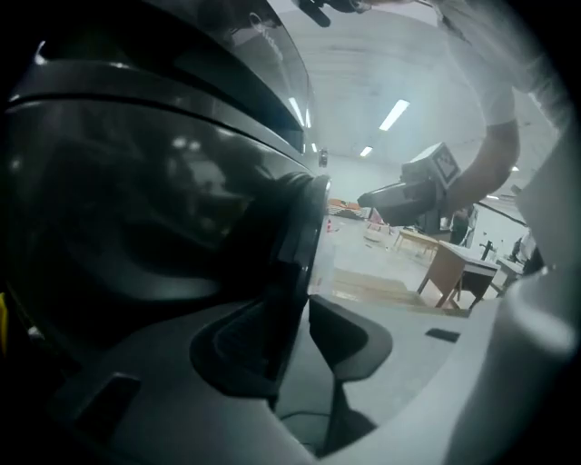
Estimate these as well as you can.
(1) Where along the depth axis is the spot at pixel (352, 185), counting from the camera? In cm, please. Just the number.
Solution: 571
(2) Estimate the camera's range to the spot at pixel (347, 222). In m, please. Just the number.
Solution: 5.03
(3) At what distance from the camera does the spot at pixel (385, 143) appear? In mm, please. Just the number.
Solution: 3551
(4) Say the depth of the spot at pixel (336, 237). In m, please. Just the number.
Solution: 3.18
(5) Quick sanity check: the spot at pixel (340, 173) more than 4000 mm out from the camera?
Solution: yes
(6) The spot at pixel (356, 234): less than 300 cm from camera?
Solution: no
